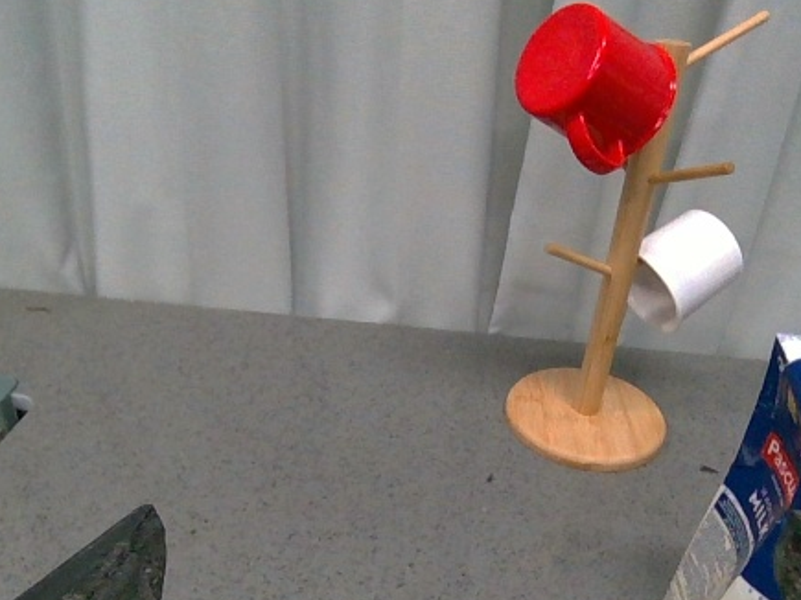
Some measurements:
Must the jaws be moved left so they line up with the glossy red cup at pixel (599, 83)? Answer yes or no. No
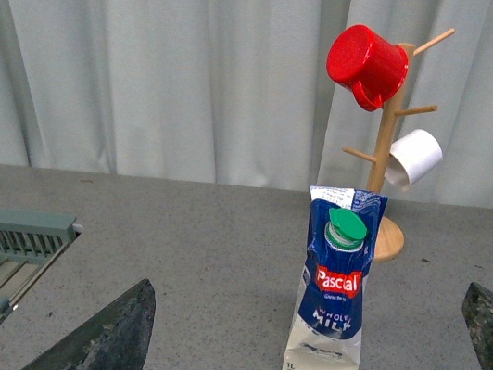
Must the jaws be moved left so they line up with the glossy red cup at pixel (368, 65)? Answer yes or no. No
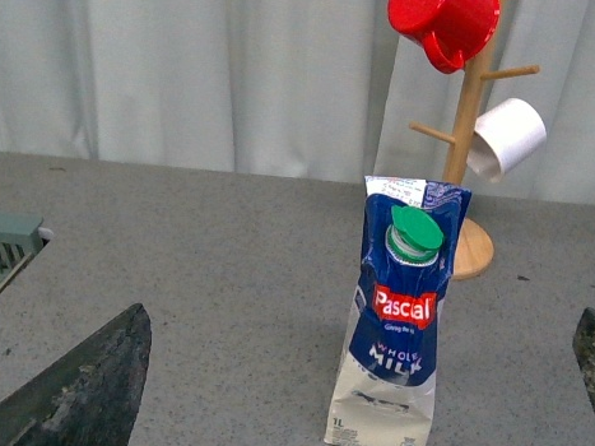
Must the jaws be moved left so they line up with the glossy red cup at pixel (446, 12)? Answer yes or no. No
